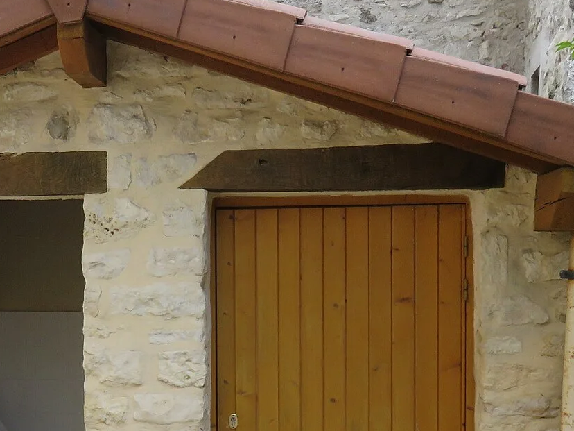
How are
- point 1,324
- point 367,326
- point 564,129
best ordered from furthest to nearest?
point 1,324 > point 367,326 > point 564,129

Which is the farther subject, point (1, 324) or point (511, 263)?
point (1, 324)

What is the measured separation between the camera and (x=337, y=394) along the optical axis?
434 cm

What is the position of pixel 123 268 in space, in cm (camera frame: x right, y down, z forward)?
(-70, 23, 413)

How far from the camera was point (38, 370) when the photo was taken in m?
6.42

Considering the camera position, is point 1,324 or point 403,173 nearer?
point 403,173

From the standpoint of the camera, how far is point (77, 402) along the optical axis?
637cm

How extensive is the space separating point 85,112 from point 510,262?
1881 millimetres

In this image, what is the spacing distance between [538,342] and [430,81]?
3.99 ft

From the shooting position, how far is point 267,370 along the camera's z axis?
172 inches

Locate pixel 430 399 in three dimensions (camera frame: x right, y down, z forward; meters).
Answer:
(0.62, 0.81, 4.33)

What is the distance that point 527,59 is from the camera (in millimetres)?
6251

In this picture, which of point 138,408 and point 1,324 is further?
point 1,324

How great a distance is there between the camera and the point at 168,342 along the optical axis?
4.09 metres

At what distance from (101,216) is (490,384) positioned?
1.76 m

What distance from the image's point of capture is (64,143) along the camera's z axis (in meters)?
4.19

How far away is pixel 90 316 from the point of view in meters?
4.14

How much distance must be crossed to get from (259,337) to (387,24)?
2.88 m

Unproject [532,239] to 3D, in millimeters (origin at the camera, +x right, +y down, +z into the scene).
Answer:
(975, 105, 4102)

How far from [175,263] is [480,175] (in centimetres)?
129

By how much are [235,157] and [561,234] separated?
53.1 inches

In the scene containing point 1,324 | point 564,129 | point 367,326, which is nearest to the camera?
point 564,129

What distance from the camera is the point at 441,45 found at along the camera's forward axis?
6.45 meters
